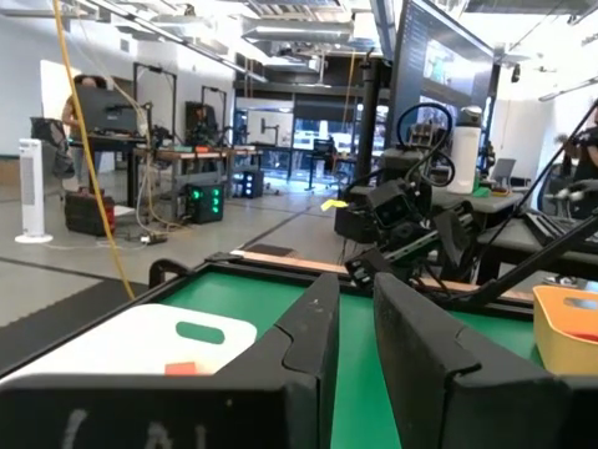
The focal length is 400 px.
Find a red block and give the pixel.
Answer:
(181, 368)

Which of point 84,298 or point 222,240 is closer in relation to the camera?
point 84,298

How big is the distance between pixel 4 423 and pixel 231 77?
18.983 ft

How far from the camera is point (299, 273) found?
797 millimetres

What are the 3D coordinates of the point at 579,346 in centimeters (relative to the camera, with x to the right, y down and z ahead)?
(30.9, 13.4, 42.5)

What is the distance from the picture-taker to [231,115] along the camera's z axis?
5.455m

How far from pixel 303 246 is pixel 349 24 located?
2887 millimetres

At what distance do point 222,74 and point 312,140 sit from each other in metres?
1.474

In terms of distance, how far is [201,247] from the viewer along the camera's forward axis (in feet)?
11.797

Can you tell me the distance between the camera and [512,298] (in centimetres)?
70.6

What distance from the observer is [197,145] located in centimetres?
479.9

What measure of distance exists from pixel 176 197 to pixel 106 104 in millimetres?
1100

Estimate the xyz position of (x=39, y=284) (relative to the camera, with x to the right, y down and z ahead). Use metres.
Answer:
(-1.689, 0.394, 2.681)

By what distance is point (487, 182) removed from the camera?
1.372 metres

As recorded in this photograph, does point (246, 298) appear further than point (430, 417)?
Yes

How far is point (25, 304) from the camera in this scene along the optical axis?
239.3 cm

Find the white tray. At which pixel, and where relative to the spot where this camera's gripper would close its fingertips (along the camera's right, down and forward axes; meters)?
(127,349), offset (-0.186, 0.105, 0.299)

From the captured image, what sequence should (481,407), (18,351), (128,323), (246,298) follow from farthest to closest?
(18,351)
(246,298)
(128,323)
(481,407)

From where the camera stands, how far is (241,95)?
17.849 feet
